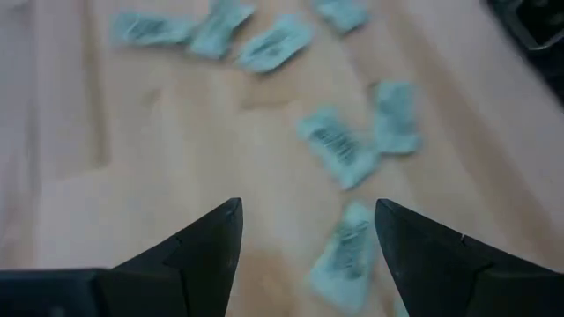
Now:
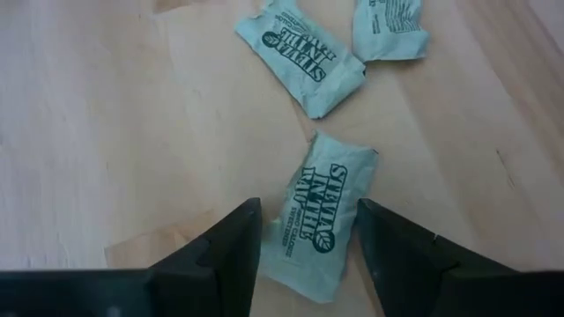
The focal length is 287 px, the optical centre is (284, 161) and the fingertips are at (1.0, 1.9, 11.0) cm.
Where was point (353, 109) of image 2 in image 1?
[370, 184]
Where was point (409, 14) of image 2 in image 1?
[404, 124]
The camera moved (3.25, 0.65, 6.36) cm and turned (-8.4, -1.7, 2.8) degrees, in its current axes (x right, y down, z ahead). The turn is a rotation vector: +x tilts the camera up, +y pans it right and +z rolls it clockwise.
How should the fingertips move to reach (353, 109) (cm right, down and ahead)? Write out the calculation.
Match in image 1: (370, 184)
Lens distortion: small
With the camera's turn undone = (370, 184) rotated by (8.4, 1.7, -2.8) degrees = (379, 137)
Disparity in y = 137 - 109 = 28 px
Pixels from centre = 137 - 161 = -24 px
Depth = (focal length · move down - pixels from centre · move ahead) / disparity = (287 · 0.65 - (-24) · 6.36) / 28 = (186.55 - (-152.64)) / 28 = 339.19 / 28 = 12.1 cm
Right of the camera = (x - centre x) · depth / focal length = (353 - 284) · 12.1 / 287 = 2.9 cm
Down from the camera = (y - centre y) · depth / focal length = (109 - 161) · 12.1 / 287 = -2.2 cm
From the fingertips = (right, down, depth) - fingertips = (2.9, -2.2, 12.1) - (1.0, 1.9, 11.0) = (1.9, -4.1, 1.1) cm
Between the fingers? no
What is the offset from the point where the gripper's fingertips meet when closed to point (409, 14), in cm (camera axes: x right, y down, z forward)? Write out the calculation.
Match in image 1: (404, 124)
Lens distortion: small
With the camera's turn undone = (404, 124) rotated by (8.4, 1.7, -2.8) degrees = (415, 73)
Disparity in y = 73 - 14 = 59 px
Pixels from centre = 73 - 161 = -88 px
Depth = (focal length · move down - pixels from centre · move ahead) / disparity = (287 · 0.65 - (-88) · 6.36) / 59 = (186.55 - (-559.68)) / 59 = 746.23 / 59 = 12.6 cm
Right of the camera = (x - centre x) · depth / focal length = (409 - 284) · 12.6 / 287 = 5.5 cm
Down from the camera = (y - centre y) · depth / focal length = (14 - 161) · 12.6 / 287 = -6.5 cm
From the fingertips = (right, down, depth) - fingertips = (5.5, -6.5, 12.6) - (1.0, 1.9, 11.0) = (4.5, -8.4, 1.6) cm
Between the fingers? no
